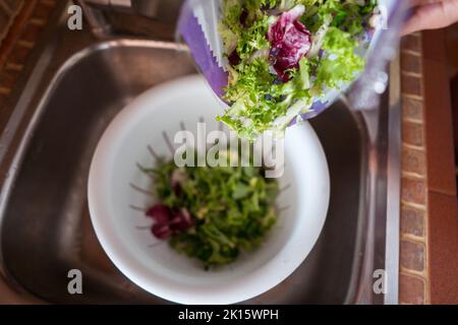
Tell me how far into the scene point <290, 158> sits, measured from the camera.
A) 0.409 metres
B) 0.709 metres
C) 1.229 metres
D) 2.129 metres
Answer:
B
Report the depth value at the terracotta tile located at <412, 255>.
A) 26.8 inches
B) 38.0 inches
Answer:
A
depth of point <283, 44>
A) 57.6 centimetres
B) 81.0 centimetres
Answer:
A
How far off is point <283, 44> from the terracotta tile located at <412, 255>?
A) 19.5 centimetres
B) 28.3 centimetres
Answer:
B
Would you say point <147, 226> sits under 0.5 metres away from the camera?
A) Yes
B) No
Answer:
B
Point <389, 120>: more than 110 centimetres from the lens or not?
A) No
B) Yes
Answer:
A
